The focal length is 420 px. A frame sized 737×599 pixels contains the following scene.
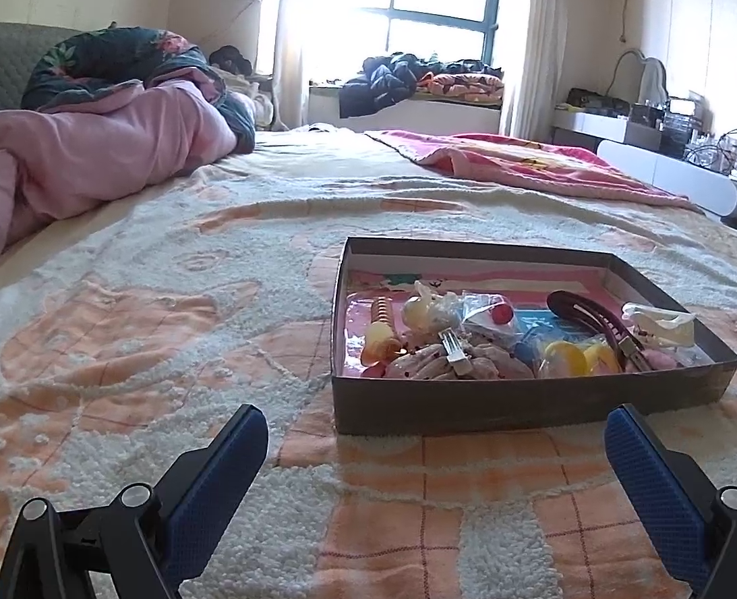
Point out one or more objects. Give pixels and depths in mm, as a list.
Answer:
- tray (528, 399): 211 mm
- bed (96, 379): 247 mm

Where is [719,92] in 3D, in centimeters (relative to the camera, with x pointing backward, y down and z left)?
(-146.3, -117.6, -188.6)

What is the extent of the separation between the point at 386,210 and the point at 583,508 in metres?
0.533

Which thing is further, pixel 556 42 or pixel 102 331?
pixel 556 42

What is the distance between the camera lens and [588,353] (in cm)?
24.8

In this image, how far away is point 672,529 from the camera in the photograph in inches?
2.29

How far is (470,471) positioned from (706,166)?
90.64 inches

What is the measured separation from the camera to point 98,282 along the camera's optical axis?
0.391 metres

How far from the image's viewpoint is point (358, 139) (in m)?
1.512

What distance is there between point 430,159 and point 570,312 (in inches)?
27.50

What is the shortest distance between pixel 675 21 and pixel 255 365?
3.036 metres

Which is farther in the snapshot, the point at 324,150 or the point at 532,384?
the point at 324,150

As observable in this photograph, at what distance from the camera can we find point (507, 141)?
165.9 cm

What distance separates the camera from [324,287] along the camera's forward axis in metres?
0.395

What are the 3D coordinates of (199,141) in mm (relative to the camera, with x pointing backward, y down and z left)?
(-865, -360, 404)

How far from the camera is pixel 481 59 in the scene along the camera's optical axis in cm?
303.0

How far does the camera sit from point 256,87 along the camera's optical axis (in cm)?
213.3

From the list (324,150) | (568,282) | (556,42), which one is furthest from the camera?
(556,42)
